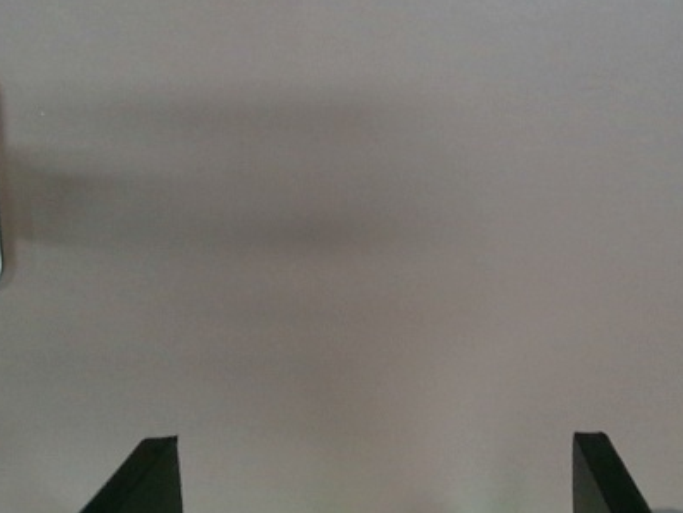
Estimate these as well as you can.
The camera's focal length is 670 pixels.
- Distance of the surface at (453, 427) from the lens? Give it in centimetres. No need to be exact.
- 66 centimetres
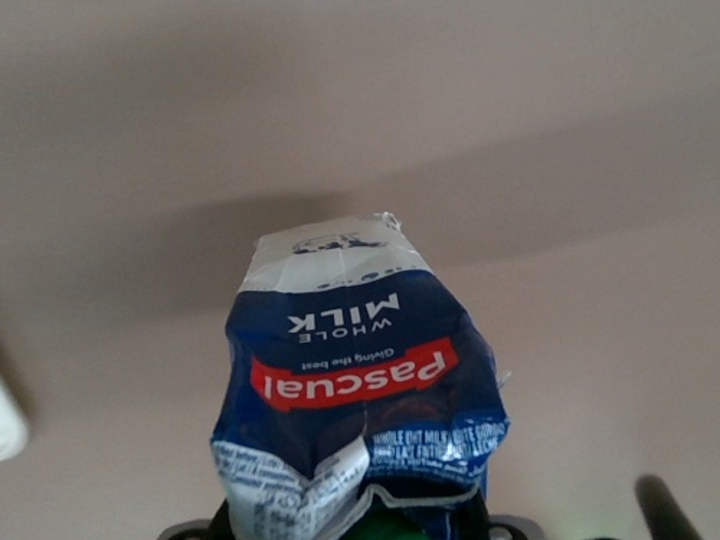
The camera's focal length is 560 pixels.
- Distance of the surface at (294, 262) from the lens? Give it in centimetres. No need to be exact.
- 17 centimetres
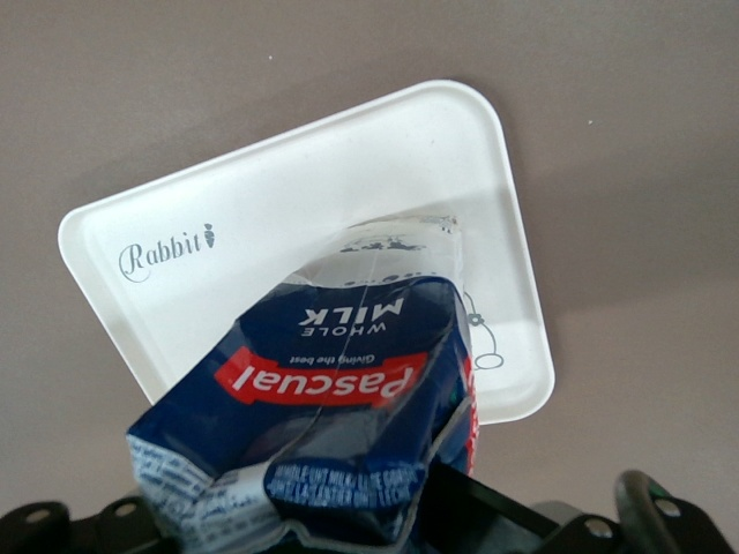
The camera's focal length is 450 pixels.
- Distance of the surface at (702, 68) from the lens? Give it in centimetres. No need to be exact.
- 21 centimetres
